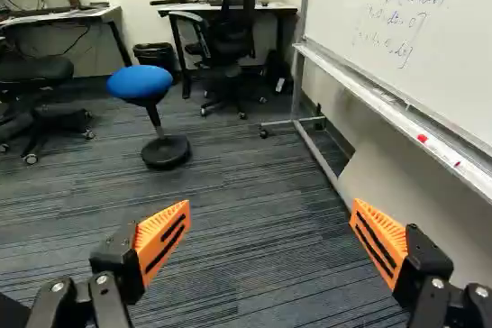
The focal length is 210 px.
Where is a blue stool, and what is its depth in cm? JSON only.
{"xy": [141, 85], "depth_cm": 108.9}
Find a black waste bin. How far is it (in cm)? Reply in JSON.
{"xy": [152, 53], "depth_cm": 221.5}
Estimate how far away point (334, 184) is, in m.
1.226
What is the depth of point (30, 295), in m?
0.862
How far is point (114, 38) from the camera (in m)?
2.263
